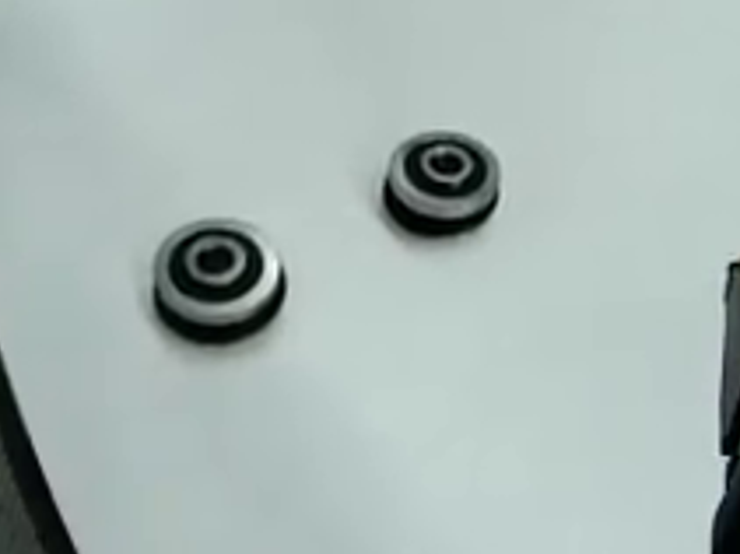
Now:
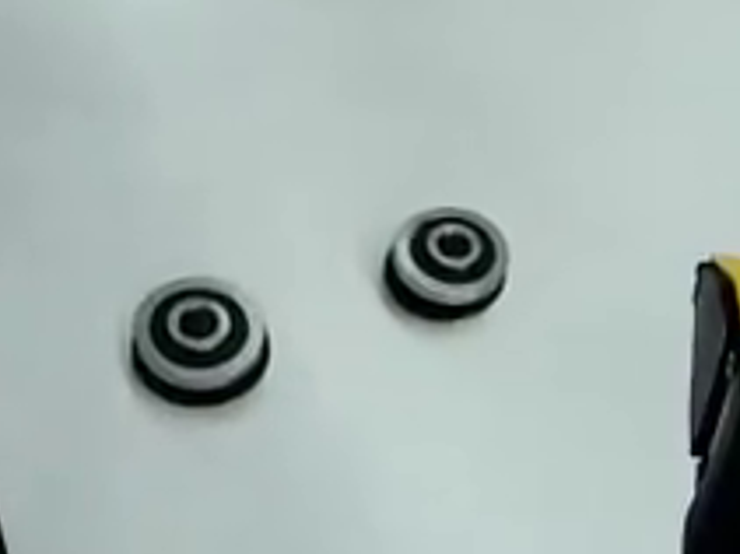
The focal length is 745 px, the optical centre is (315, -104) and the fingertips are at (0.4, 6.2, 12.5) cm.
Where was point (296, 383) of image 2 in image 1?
[311, 312]
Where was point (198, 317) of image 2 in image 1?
[214, 255]
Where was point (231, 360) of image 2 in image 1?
[249, 293]
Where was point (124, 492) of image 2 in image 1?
[159, 433]
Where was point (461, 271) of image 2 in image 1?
[455, 187]
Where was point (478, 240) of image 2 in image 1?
[469, 158]
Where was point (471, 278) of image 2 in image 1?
[466, 193]
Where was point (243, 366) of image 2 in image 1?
[262, 298]
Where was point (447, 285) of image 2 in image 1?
[443, 201]
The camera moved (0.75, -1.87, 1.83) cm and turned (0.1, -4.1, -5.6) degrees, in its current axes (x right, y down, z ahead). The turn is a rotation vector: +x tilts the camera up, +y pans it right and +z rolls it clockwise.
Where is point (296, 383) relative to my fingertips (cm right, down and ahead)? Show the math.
Match in image 1: (311, 312)
Lens distortion: too large to triangulate
Depth ≈ 20.7 cm
Right of the camera ≈ -0.6 cm
Down from the camera ≈ 16.0 cm
Offset = (right, down, depth) - fingertips = (-0.6, 16.0, 20.7) - (0.4, 6.2, 12.5) = (-1.0, 9.8, 8.2) cm
Between the fingers? no
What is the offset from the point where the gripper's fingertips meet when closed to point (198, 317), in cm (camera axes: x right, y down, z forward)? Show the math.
Match in image 1: (214, 255)
Lens distortion: too large to triangulate
Depth ≈ 20.8 cm
Right of the camera ≈ -3.7 cm
Down from the camera ≈ 13.4 cm
Offset = (right, down, depth) - fingertips = (-3.7, 13.4, 20.8) - (0.4, 6.2, 12.5) = (-4.1, 7.2, 8.3) cm
Between the fingers? no
